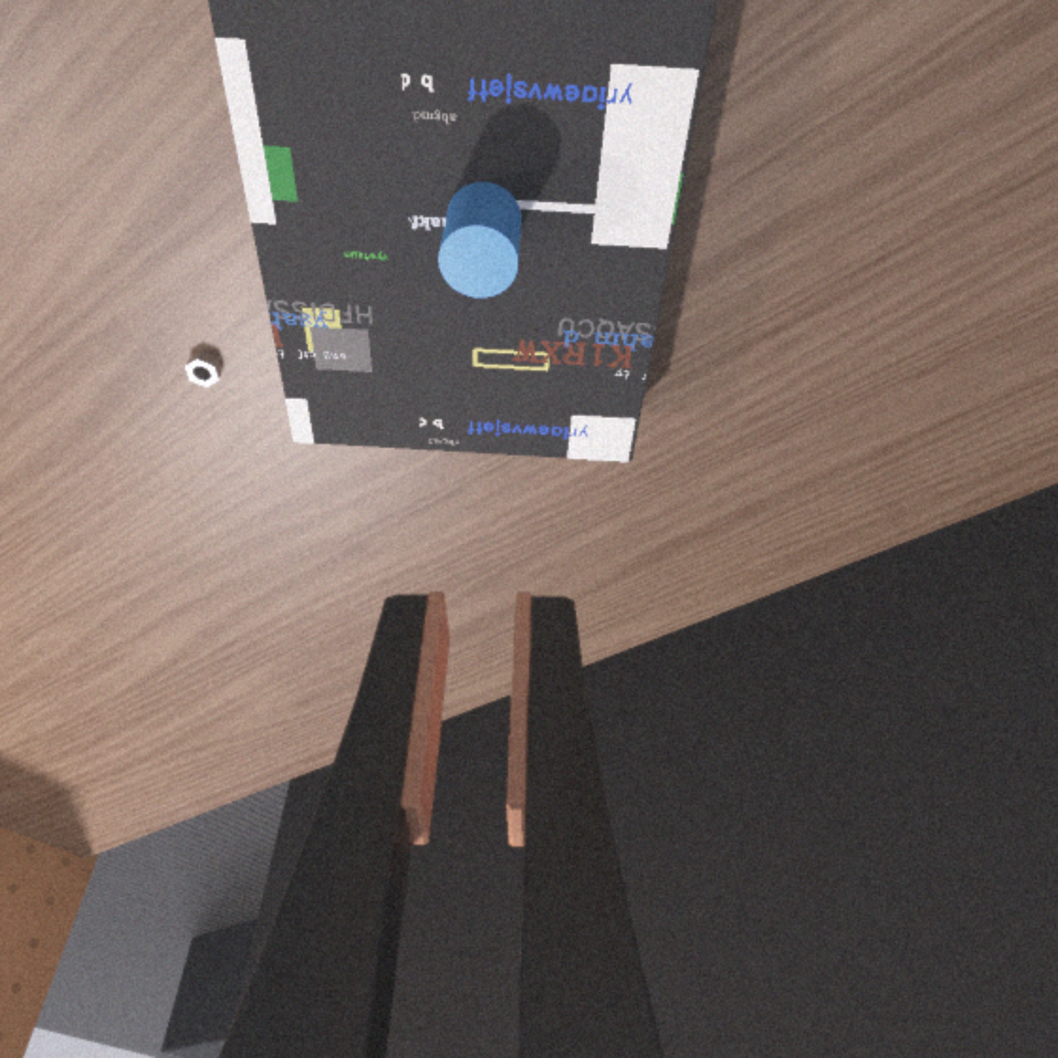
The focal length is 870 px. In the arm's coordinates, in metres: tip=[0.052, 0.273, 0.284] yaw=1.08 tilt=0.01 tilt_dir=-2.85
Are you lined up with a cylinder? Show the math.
Cylinder: pixel (480, 240)
Spot straight below the gripper: (527, 76)
Offset right in the picture: about -0.015 m
Offset up in the picture: about -0.038 m
Picture right, in the arm's axes = (cos(yaw), sin(yaw)) = (cos(1.08), sin(1.08)) = (0.471, 0.882)
Picture up, in the arm's axes = (-sin(yaw), cos(yaw)) = (-0.882, 0.471)
Move = offset right * picture right + offset up * picture up = -0.015 * (0.471, 0.882) + (-0.038) * (-0.882, 0.471) = (0.026, -0.031) m
Goal = tip + move = (0.052, 0.273) + (0.026, -0.031) = (0.078, 0.242) m
Distance to move = sqrt(0.026^2 + (-0.031)^2) = 0.040 m
Lined up (within 0.02 m)? 0.040 >= 0.02, so no
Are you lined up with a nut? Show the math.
Nut: pixel (208, 365)
Spot straight below the gripper: (527, 76)
Offset right in the picture: about -0.144 m
Offset up in the picture: about -0.130 m
Picture right, in the arm's axes = (cos(yaw), sin(yaw)) = (cos(1.08), sin(1.08)) = (0.471, 0.882)
Picture up, in the arm's axes = (-sin(yaw), cos(yaw)) = (-0.882, 0.471)
Move = offset right * picture right + offset up * picture up = -0.144 * (0.471, 0.882) + (-0.130) * (-0.882, 0.471) = (0.047, -0.188) m
Goal = tip + move = (0.052, 0.273) + (0.047, -0.188) = (0.099, 0.085) m
Distance to move = sqrt(0.047^2 + (-0.188)^2) = 0.194 m
Lined up (within 0.02 m)? 0.194 >= 0.02, so no
